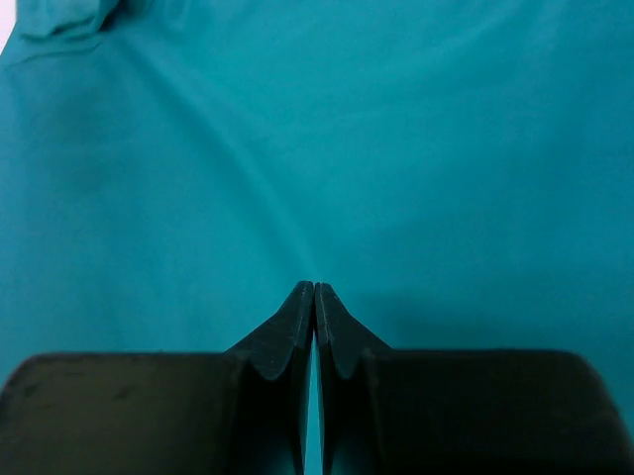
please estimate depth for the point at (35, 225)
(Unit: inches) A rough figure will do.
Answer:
11
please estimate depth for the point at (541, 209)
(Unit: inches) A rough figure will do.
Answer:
7
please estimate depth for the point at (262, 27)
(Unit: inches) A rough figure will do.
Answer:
9
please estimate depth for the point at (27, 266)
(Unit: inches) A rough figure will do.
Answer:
11
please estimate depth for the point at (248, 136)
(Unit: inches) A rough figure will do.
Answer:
9
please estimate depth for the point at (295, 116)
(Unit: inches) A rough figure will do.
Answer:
9
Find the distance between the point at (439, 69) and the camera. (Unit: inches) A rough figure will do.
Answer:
8
